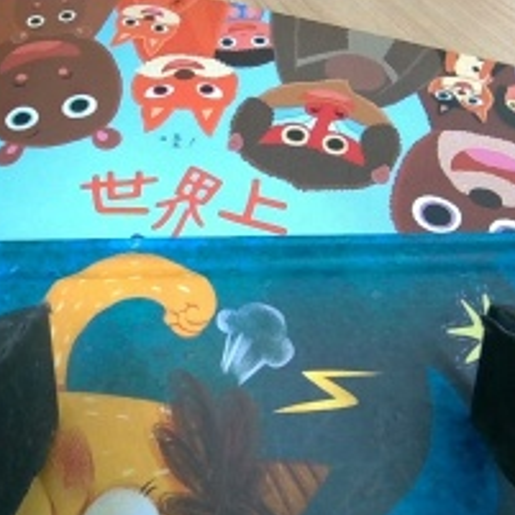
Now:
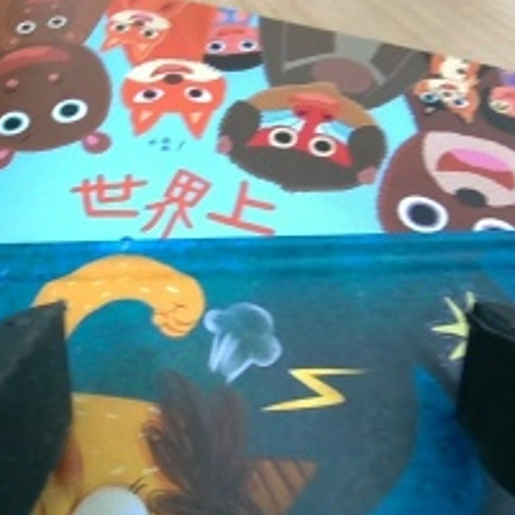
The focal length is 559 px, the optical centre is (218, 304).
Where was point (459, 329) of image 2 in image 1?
[475, 331]
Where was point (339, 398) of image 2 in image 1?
[352, 400]
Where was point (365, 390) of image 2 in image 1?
[379, 393]
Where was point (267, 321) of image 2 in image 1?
[280, 321]
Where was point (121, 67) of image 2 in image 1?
[132, 62]
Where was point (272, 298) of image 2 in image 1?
[285, 298]
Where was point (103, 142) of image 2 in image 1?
[114, 137]
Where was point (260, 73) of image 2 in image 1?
[271, 69]
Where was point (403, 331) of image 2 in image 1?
[418, 333]
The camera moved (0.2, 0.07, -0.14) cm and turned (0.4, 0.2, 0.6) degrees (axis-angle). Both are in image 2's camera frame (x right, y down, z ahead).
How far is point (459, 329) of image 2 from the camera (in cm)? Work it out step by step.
Same point in image 1: (475, 331)
Lens distortion: small
Without the rotation = (475, 331) rotated by (-0.4, -0.2, -0.6) degrees = (473, 332)
Shift in x = 473 - 459 = 14 px
Pixels from centre = 473 - 218 = 255 px
Depth = (focal length * move right - pixels from centre * move ahead) / shift = (559 * 0.2 - 255 * (-0.14)) / 14 = (111.8 - (-35.7)) / 14 = 147.5 / 14 = 10.5 cm
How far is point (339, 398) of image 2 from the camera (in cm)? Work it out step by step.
Same point in image 1: (352, 400)
Lens distortion: small
Without the rotation = (352, 400) rotated by (-0.4, -0.2, -0.6) degrees = (351, 403)
Shift in x = 351 - 339 = 12 px
Pixels from centre = 351 - 218 = 133 px
Depth = (focal length * move right - pixels from centre * move ahead) / shift = (559 * 0.2 - 133 * (-0.14)) / 12 = (111.8 - (-18.62)) / 12 = 130.42 / 12 = 10.9 cm
